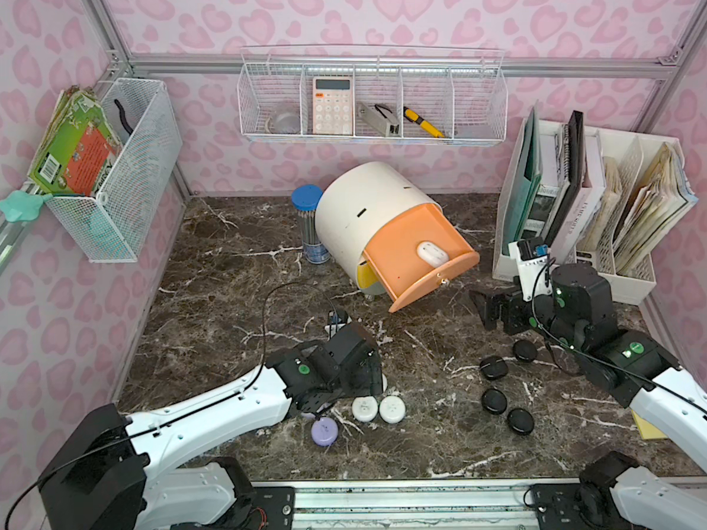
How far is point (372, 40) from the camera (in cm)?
95.5
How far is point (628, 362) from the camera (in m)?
0.522
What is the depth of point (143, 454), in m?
0.429
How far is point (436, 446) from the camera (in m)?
0.816
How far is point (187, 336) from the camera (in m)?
0.966
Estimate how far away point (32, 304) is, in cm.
73.9
